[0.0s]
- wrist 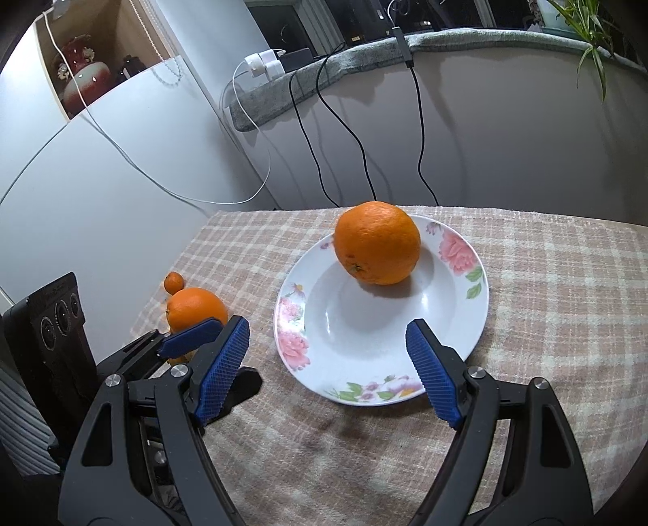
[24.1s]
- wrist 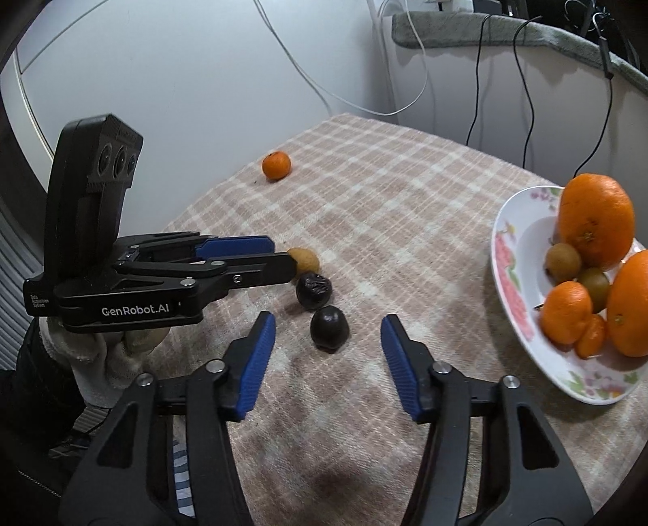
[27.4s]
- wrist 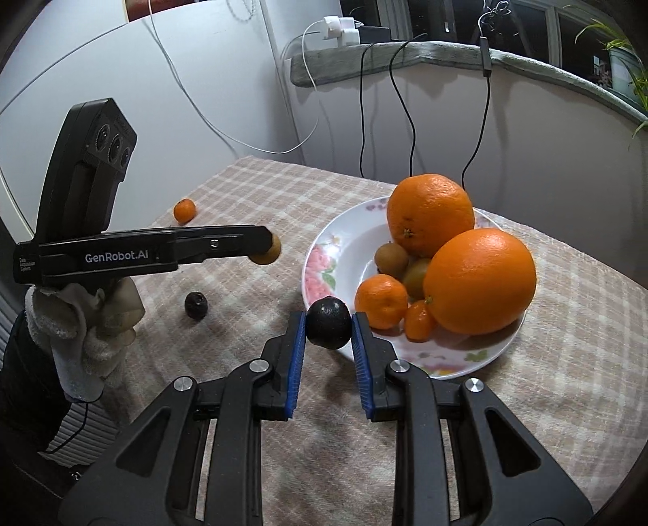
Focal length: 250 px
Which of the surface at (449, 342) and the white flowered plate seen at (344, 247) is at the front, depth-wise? The surface at (449, 342).
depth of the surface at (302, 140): 60.5 cm.
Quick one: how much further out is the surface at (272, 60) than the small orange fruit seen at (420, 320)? 29.4 cm.
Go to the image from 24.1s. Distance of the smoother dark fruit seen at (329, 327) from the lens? 14.3 cm.
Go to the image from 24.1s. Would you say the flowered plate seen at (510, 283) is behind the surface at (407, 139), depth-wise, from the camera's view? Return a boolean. False
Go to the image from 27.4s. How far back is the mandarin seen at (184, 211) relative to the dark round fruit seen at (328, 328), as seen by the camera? 22.6 cm.
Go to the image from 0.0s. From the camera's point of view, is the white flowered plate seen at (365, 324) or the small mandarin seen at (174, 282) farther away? The small mandarin.
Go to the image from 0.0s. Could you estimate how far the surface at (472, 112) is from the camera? 29.1 cm.
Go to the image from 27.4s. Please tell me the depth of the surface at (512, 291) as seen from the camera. 10.5 cm.
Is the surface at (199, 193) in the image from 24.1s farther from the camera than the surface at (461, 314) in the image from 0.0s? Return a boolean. True
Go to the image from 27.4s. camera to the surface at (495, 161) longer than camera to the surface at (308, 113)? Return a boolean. False
